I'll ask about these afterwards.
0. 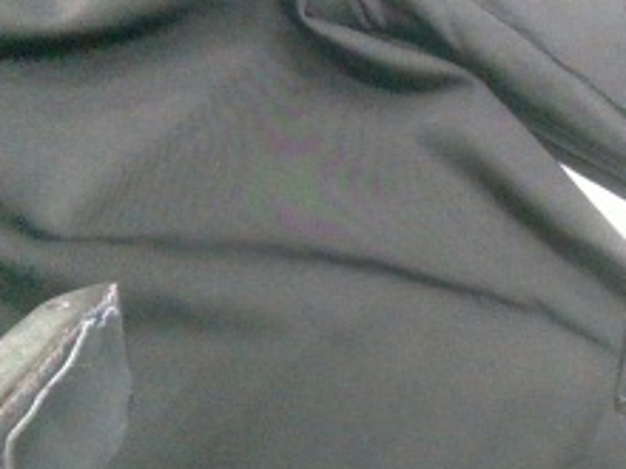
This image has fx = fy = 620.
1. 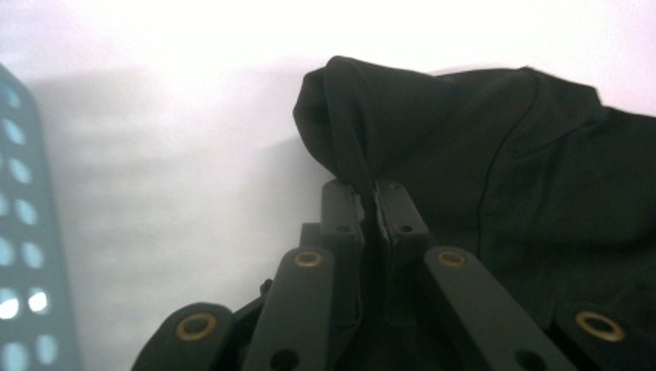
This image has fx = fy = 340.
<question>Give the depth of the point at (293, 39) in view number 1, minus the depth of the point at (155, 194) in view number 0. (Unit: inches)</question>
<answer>1.0</answer>
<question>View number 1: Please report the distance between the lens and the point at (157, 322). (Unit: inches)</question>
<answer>5.3</answer>
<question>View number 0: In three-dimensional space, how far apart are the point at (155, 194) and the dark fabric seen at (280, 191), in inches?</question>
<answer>1.3</answer>
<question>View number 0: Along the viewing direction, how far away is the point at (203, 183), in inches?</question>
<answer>6.4</answer>
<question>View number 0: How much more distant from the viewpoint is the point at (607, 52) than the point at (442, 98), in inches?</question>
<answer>1.2</answer>
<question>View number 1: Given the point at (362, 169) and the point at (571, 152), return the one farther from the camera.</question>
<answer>point at (571, 152)</answer>
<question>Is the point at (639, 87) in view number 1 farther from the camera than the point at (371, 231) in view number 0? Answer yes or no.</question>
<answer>Yes</answer>
